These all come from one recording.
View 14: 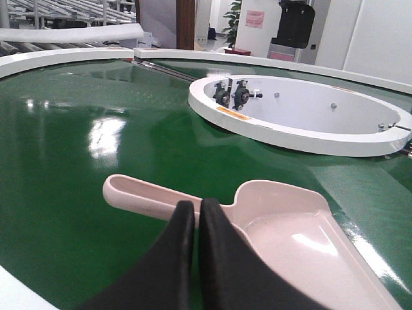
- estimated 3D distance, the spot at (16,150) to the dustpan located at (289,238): 424 millimetres
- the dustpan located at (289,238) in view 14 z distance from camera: 370 millimetres
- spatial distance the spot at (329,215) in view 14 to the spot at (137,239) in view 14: 255 millimetres
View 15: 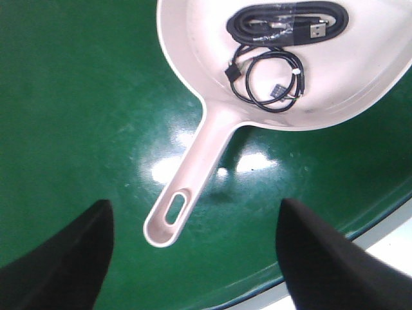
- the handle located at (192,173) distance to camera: 272 millimetres
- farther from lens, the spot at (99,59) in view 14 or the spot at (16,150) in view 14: The spot at (99,59) in view 14
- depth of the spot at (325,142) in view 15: 301 millimetres
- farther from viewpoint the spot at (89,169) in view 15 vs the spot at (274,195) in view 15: The spot at (89,169) in view 15
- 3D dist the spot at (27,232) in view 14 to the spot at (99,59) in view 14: 1032 millimetres
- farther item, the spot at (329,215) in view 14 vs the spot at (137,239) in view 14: The spot at (329,215) in view 14
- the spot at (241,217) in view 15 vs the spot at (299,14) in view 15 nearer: The spot at (299,14) in view 15
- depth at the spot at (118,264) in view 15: 392 millimetres
